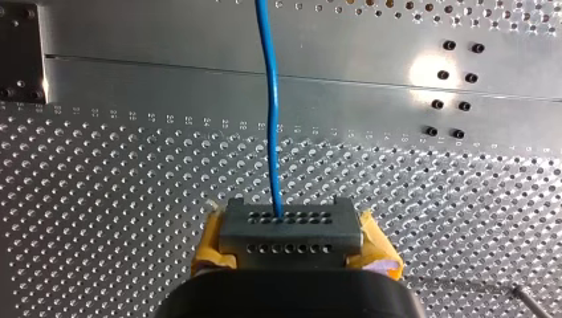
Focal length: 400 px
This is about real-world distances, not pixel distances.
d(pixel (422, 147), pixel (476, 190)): 85 millimeters
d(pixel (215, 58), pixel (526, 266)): 447 millimeters
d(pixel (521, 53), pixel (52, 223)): 553 millimeters
